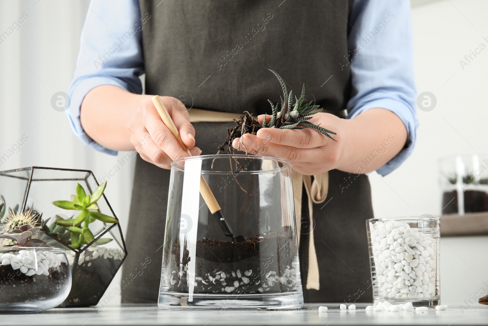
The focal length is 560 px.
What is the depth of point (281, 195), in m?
0.744
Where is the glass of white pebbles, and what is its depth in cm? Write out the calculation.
Pixel: (405, 259)
Edge pixels: (399, 217), (414, 305)
Span in pixels = √((414 − 399)² + (305 − 217)²) = 89 px
Actual span ≈ 12.1 cm
Depth = focal length × actual span ÷ span in pixels = 560 × 12.1 ÷ 89 = 76.1 cm
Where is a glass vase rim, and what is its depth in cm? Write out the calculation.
Pixel: (235, 156)
Edge pixels: (173, 161), (290, 163)
Span in pixels = √((290 − 173)² + (163 − 161)²) = 117 px
Actual span ≈ 15.4 cm
Depth = focal length × actual span ÷ span in pixels = 560 × 15.4 ÷ 117 = 73.7 cm
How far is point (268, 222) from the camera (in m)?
0.715
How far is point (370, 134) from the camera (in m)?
0.995
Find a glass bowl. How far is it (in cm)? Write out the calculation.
Pixel: (216, 251)
Edge pixels: (230, 307), (231, 155)
Span in pixels = √((231 − 230)² + (307 − 155)²) = 152 px
Actual span ≈ 19.1 cm
Depth = focal length × actual span ÷ span in pixels = 560 × 19.1 ÷ 152 = 70.4 cm
